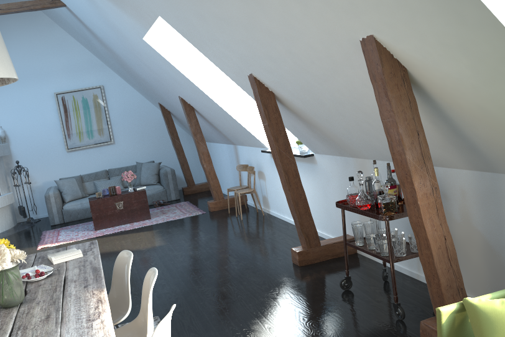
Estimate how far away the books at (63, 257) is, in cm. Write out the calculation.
Opposite edges: (49, 260), (81, 251)
Physical span ≈ 22.9 cm
Span in pixels = √((81 − 49)² + (260 − 251)²) = 33 px
Focal length ≈ 550 px
Depth = focal length × physical span ÷ span in pixels = 550 × 22.9 ÷ 33 = 381.7 cm
